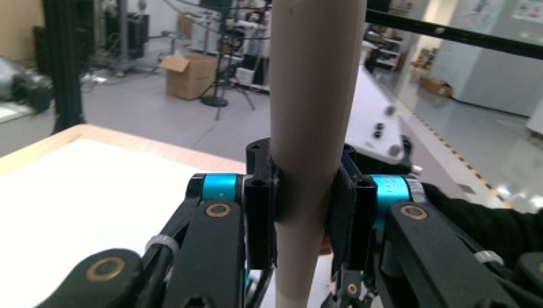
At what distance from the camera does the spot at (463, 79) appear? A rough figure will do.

About 4.4 meters.

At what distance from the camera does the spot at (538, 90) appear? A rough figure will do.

About 4.0 meters.

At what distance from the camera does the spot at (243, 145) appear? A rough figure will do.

About 2.2 meters.

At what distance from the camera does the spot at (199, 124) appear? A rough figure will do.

About 2.4 meters.

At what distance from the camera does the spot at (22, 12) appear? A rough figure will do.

About 2.4 meters.

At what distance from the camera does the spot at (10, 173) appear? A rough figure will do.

About 0.4 meters.

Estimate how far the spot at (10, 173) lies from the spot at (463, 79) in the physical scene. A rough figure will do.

About 5.3 meters.

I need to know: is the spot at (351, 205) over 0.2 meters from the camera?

No.

